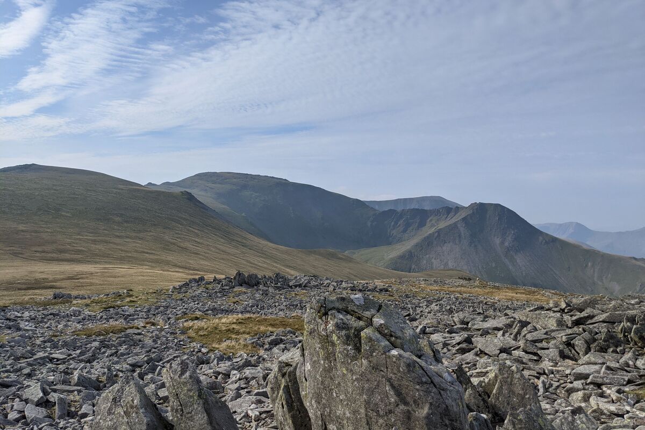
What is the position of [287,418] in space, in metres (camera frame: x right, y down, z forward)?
(-1.13, 6.56, 13.08)

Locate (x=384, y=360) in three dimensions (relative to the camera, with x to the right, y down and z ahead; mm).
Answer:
(1704, 4026, 11234)

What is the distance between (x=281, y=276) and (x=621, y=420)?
62.0 m

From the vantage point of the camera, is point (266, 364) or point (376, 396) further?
point (266, 364)

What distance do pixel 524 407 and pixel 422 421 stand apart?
5256mm

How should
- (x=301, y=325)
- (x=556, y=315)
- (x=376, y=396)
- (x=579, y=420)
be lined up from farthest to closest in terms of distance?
(x=301, y=325) → (x=556, y=315) → (x=579, y=420) → (x=376, y=396)

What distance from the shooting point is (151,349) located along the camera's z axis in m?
27.2

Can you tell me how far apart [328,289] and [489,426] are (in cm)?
5568

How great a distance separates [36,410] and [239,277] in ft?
168

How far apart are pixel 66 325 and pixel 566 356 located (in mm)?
37405

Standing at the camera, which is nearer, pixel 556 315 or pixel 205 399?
pixel 205 399

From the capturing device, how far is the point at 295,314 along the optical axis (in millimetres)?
45406

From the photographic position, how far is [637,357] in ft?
69.6

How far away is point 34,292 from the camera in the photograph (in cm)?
5797

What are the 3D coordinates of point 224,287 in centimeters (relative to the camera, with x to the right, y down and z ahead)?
(-1497, 1118, 6225)

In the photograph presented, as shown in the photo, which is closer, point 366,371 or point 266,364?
point 366,371

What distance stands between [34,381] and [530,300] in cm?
7161

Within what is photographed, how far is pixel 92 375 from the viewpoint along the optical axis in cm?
2119

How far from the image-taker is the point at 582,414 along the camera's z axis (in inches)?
559

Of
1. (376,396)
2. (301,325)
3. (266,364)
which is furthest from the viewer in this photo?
(301,325)

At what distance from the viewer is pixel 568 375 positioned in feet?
65.8

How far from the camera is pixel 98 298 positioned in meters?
51.8

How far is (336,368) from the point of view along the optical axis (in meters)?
11.9
